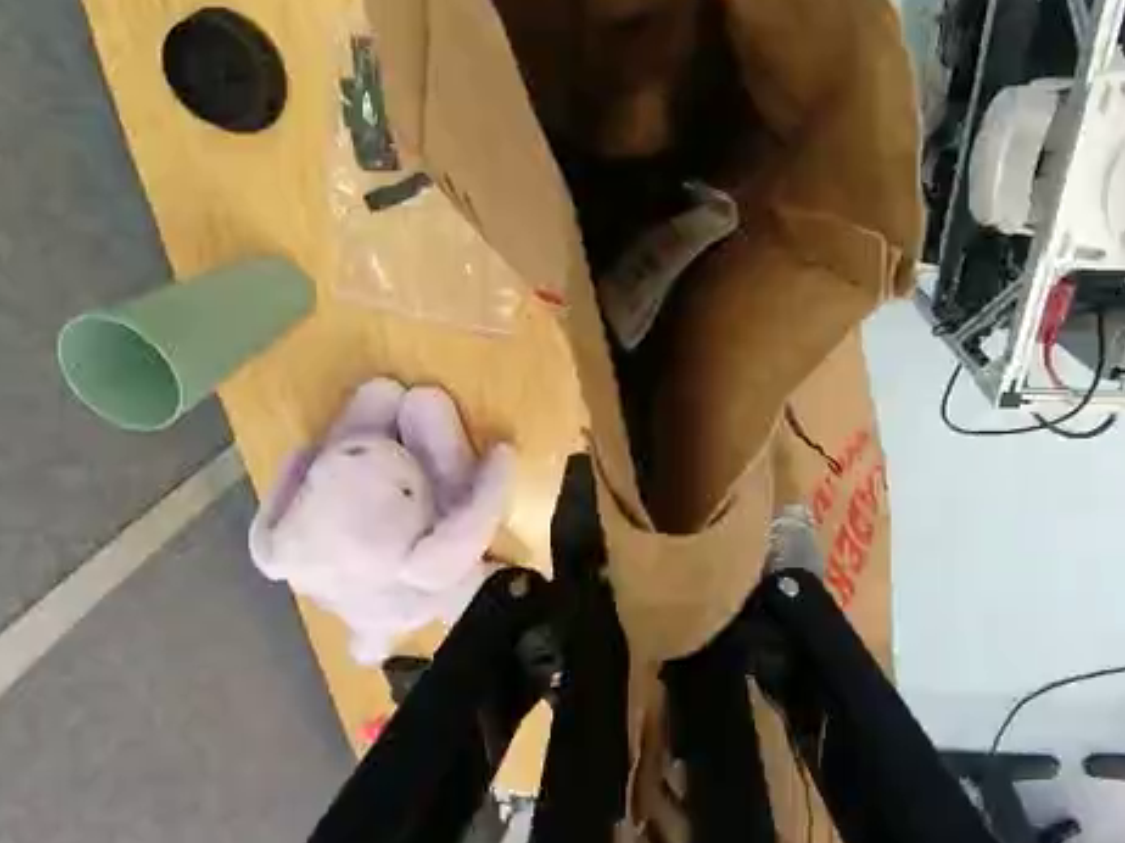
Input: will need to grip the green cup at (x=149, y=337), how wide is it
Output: Around 84 mm across.
